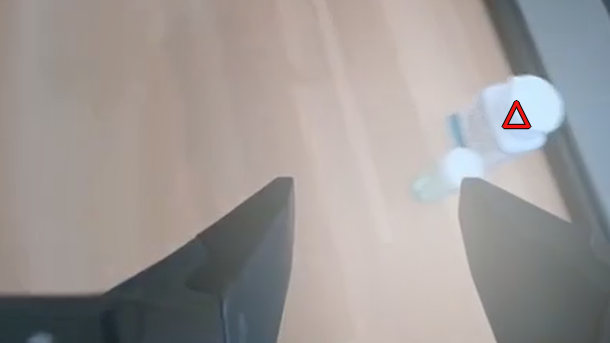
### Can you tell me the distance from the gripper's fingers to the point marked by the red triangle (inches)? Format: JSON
{"answer_in": 8.6}

